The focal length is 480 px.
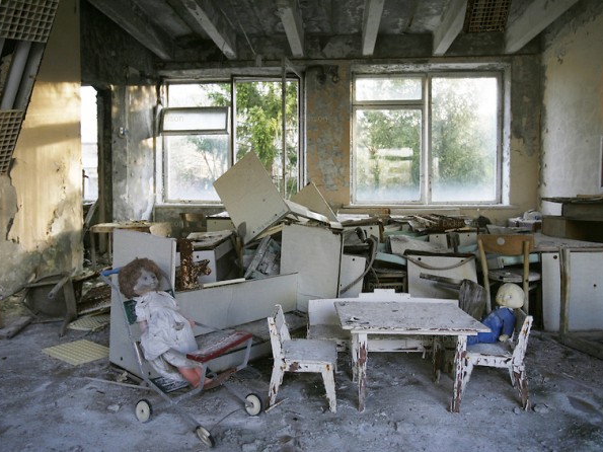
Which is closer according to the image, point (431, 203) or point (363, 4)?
point (363, 4)

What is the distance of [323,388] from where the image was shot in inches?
117

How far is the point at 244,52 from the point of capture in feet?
28.4

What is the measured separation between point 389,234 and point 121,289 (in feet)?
11.4

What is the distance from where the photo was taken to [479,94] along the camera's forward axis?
8.56 meters

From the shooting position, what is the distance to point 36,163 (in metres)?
5.59

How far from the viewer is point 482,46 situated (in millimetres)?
8205

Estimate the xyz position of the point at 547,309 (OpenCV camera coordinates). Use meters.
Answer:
(2.11, 0.72, 4.12)

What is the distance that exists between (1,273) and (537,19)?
7484 mm

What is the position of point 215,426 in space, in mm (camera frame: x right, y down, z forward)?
(-453, 1052, 2520)

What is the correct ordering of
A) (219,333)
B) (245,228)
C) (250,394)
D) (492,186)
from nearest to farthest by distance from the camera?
(250,394), (219,333), (245,228), (492,186)

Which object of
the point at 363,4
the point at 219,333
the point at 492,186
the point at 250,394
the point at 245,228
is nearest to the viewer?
the point at 250,394

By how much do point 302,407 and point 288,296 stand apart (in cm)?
156

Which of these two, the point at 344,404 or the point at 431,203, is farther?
the point at 431,203

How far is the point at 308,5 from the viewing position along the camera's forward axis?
729cm

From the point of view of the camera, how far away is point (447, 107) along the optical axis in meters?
8.59

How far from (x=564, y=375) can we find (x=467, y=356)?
96cm

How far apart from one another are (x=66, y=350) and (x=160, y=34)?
630 centimetres

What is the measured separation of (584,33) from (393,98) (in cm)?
307

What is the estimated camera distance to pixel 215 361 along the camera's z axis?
9.88 ft

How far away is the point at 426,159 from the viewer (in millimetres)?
8632

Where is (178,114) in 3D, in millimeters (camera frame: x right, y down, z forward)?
(-2321, -2120, 9071)

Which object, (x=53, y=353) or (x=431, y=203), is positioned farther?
(x=431, y=203)
